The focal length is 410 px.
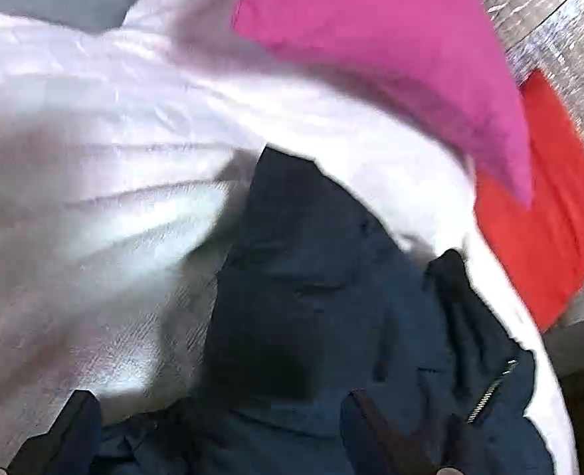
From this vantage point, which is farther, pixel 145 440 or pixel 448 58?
pixel 448 58

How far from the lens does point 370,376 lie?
0.649ft

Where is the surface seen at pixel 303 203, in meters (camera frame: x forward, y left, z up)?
(0.216, -0.006, 0.018)

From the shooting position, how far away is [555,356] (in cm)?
92.8

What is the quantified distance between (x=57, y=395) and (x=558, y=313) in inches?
32.13

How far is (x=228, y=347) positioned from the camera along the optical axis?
164mm

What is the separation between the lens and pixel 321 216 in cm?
21.6

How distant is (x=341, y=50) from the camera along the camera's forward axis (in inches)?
9.01

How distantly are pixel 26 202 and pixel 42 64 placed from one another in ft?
0.372

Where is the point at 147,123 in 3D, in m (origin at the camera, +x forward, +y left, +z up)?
(0.272, 0.099, 0.084)

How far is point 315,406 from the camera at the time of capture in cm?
15.6

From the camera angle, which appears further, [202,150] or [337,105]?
[337,105]

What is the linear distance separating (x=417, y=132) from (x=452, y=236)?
11.3 centimetres

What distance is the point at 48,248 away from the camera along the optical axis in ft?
0.569

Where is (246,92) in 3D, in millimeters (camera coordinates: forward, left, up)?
(324, 34, 121)

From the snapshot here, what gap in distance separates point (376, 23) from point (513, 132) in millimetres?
200

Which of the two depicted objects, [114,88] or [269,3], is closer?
[269,3]

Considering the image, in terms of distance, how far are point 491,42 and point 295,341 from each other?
0.361 metres

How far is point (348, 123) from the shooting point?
351mm

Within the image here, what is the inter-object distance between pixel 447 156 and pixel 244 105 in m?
0.228

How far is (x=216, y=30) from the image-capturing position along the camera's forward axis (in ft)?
1.045

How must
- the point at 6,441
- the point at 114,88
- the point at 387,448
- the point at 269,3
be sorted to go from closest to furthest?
the point at 387,448, the point at 6,441, the point at 269,3, the point at 114,88

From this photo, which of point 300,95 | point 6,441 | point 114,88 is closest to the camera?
point 6,441
